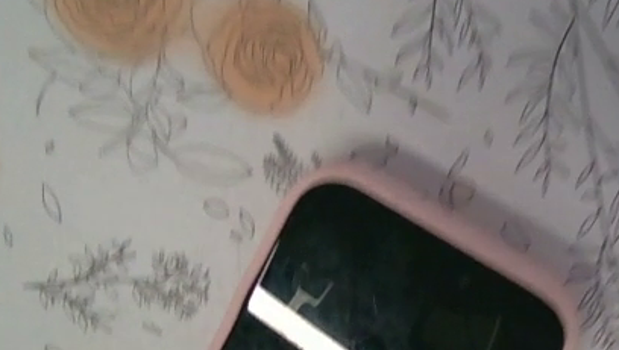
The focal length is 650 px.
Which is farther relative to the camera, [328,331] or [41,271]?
[41,271]

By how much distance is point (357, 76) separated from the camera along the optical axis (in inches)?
6.09

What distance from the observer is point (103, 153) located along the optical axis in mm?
180

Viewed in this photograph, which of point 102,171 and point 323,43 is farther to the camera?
point 102,171

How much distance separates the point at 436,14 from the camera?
14.6 cm

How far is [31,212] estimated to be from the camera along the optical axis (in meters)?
0.191

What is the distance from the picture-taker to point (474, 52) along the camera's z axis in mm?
145

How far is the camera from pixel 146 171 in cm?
17.7

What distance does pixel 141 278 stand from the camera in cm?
18.3

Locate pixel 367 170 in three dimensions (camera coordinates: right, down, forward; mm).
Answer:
(14, -1, 157)

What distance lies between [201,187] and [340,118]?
1.62 inches

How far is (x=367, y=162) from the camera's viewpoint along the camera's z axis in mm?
157

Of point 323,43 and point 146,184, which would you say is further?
point 146,184

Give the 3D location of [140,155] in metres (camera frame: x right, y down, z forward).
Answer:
(-0.042, -0.004, 0.177)

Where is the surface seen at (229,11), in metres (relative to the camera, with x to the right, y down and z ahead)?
(-0.018, -0.038, 0.163)

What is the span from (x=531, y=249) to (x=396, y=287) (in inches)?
1.30

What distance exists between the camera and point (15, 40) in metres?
0.183

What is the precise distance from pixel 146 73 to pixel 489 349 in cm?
10.7

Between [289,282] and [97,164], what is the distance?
0.062 metres

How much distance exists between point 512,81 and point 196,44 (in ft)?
0.248

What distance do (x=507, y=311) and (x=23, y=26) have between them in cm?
13.9
